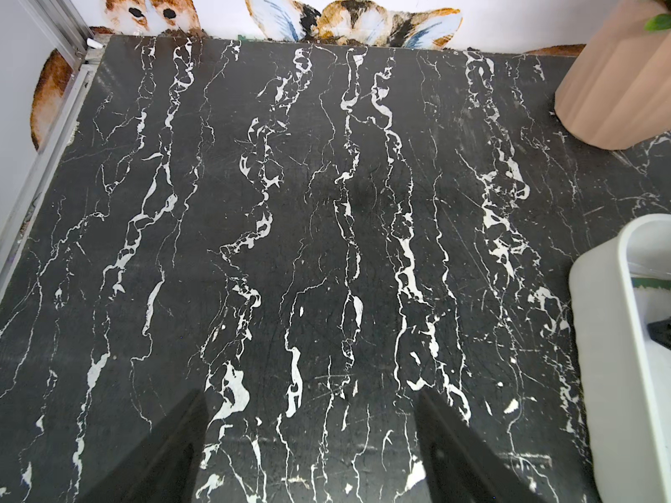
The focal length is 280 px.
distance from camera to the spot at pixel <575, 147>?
Looks like 0.353 meters.
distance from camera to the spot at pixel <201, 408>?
Looks like 0.085 meters.
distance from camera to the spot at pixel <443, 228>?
Looks like 0.305 meters.
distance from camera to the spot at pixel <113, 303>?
Looks like 0.251 meters.
